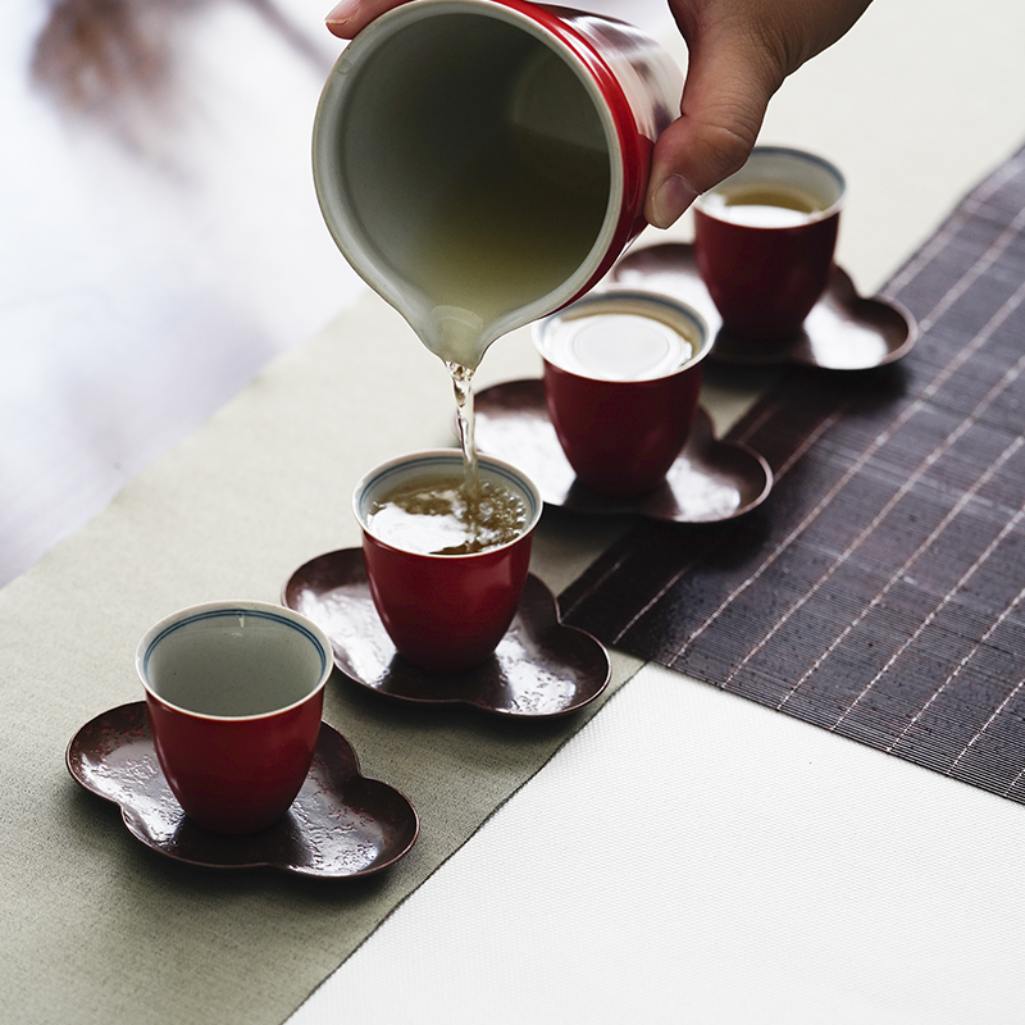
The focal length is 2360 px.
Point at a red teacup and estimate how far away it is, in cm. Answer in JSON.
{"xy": [233, 709], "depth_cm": 75.7}
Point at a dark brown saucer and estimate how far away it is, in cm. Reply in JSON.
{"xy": [291, 844], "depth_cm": 74.2}
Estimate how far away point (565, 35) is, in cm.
70.3
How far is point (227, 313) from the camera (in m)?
1.014
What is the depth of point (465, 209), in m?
0.789
